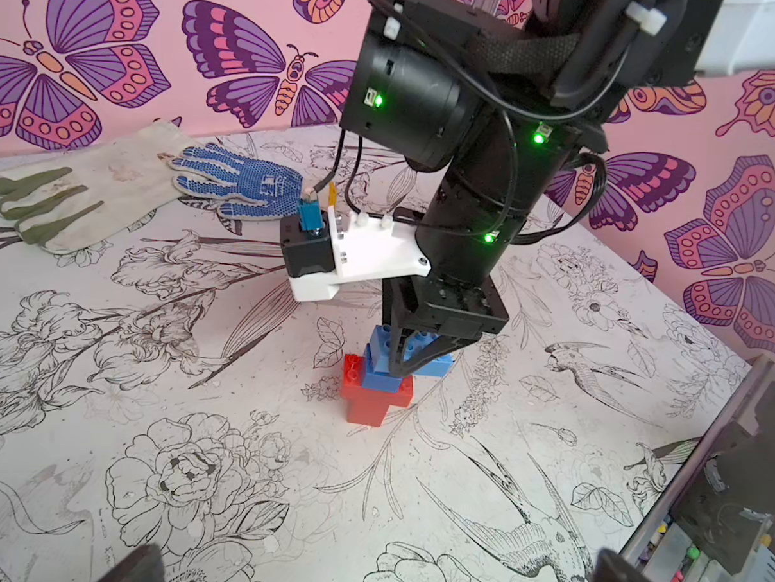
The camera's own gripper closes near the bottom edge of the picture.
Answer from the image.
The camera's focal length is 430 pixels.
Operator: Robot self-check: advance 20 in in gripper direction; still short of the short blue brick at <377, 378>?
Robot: No
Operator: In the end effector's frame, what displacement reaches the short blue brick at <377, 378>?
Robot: Left 0.1 in / down 4.4 in / forward 9.5 in
